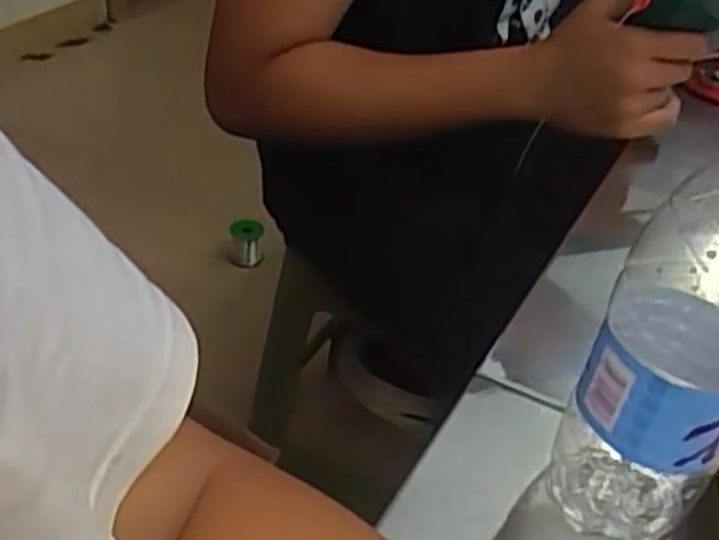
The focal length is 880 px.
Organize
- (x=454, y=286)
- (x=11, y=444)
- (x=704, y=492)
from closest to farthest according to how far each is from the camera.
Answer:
(x=11, y=444) → (x=704, y=492) → (x=454, y=286)

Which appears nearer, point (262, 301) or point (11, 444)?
point (11, 444)

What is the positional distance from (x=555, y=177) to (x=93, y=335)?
0.549 m

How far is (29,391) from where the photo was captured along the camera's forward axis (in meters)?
0.237

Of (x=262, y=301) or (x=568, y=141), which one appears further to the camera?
(x=262, y=301)

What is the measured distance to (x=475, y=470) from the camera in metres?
0.431

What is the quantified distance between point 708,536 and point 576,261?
344mm

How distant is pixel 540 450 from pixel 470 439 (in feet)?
0.115

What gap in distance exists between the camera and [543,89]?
685mm

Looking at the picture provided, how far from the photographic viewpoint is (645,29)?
2.122ft

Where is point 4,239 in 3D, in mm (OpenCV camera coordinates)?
(-100, -9, 244)

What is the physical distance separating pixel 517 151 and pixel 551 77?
8.0 centimetres

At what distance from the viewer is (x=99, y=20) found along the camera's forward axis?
2.254 meters

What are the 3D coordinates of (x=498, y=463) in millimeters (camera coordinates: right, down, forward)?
(69, 96, 433)

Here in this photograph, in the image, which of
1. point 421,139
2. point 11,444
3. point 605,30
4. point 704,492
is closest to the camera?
point 11,444

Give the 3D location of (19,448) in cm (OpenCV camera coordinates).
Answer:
(-9.0, 4.7, 22.8)

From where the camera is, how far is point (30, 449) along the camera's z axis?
0.762ft

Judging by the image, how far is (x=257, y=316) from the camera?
1.691 metres

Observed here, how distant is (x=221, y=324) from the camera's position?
176.4 centimetres

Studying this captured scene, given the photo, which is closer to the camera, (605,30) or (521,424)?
(521,424)

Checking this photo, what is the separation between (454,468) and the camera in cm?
43.1

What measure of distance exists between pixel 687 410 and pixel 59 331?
24.1cm

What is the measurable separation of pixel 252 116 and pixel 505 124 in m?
0.226
